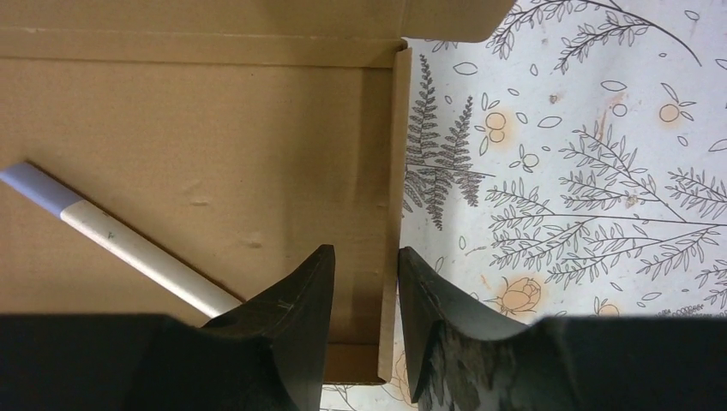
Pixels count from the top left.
Input: In order to align with the lilac cap, should the arm translate left or right?
Output: The lilac cap? left.
Input: What's the fingertip-to-target distance if the target is the box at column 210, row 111? No need to be exact.
Output: My estimate: 93mm.
Input: how far forward along the approach axis is the lilac cap relative to the finger tips
No need to be exact.
Output: 34mm ahead.
